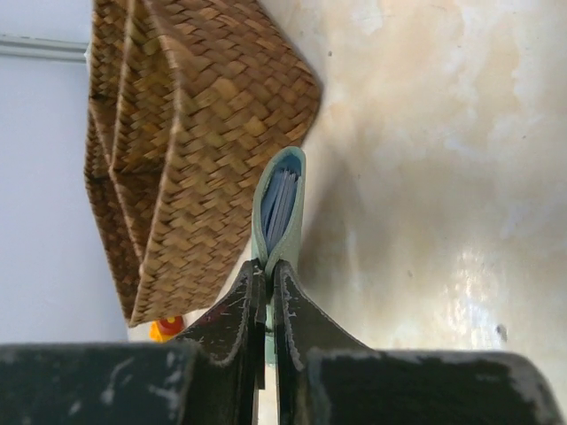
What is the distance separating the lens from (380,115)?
180 millimetres

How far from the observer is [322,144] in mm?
215

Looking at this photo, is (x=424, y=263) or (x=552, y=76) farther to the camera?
(x=424, y=263)

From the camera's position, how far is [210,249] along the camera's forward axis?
277 mm

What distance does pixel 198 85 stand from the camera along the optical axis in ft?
0.557

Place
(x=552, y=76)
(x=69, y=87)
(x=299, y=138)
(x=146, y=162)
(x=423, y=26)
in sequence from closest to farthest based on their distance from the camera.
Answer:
1. (x=552, y=76)
2. (x=423, y=26)
3. (x=299, y=138)
4. (x=146, y=162)
5. (x=69, y=87)

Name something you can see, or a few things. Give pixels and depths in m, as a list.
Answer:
- card holder (281, 208): 0.154 m

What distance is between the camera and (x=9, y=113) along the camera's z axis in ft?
2.307

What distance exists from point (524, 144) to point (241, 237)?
0.196 meters

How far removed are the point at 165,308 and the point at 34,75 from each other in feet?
2.149

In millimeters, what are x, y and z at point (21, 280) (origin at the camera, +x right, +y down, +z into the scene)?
(-486, 126, 699)

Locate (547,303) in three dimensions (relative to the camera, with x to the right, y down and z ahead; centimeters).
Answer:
(9.1, 3.1, 13.1)

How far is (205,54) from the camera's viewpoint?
181mm

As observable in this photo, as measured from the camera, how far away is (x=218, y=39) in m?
0.192

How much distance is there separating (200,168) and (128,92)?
9.7cm

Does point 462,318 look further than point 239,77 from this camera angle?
No

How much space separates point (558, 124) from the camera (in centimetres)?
12.2

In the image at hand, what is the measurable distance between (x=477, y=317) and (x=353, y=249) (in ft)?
0.229
